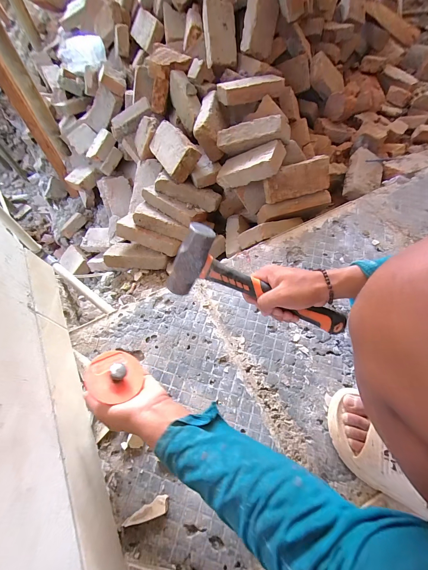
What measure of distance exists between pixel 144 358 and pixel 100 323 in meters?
0.130

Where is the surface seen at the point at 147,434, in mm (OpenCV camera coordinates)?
(-81, 183, 309)

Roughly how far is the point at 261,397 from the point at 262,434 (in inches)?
2.35

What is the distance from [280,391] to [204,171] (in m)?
0.598

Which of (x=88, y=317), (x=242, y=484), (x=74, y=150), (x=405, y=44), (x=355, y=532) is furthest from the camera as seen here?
(x=405, y=44)

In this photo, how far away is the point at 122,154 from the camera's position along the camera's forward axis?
36.90 inches

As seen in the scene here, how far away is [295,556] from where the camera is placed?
218 millimetres

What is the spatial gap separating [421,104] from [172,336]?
1.246 m

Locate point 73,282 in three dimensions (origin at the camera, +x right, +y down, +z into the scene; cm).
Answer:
(-36.5, -0.6, 65.5)

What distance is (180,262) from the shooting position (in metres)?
0.342

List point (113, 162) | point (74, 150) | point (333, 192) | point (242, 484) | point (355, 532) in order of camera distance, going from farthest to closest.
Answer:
point (74, 150), point (113, 162), point (333, 192), point (242, 484), point (355, 532)

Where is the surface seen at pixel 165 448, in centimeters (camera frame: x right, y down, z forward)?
(-5.7, 19.2, 29.7)

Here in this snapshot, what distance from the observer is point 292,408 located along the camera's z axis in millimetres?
457

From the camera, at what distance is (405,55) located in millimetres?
1178

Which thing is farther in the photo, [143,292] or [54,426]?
[143,292]

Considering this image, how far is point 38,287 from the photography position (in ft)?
1.627

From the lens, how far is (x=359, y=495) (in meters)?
0.395

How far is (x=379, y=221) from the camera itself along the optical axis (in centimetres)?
65.3

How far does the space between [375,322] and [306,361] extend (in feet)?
1.219

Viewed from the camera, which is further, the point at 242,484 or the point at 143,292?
the point at 143,292

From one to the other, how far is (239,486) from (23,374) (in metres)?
0.308

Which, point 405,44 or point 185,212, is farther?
point 405,44

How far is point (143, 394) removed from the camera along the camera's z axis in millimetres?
349
